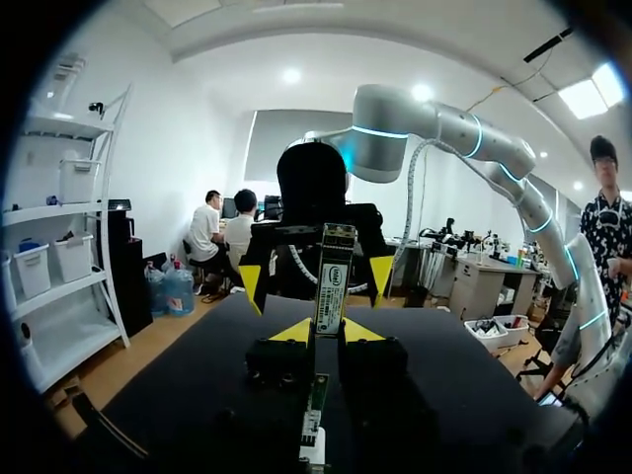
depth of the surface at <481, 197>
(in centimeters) approx. 256.7 centimeters
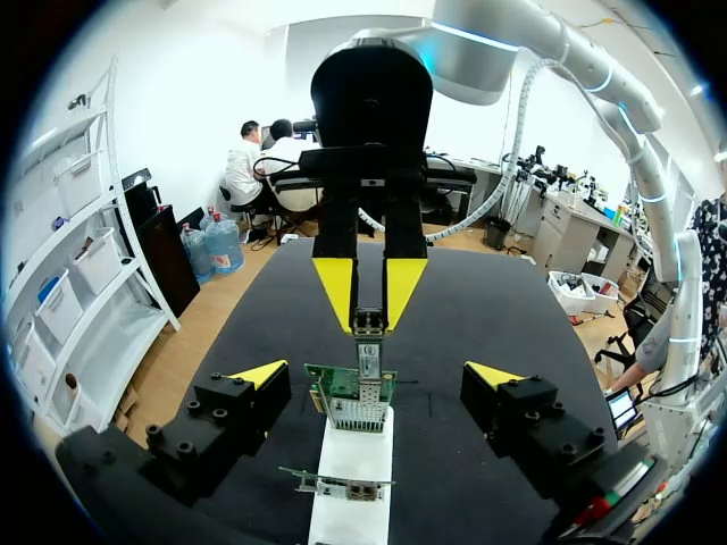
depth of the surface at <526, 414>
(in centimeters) approx. 5.6 centimeters
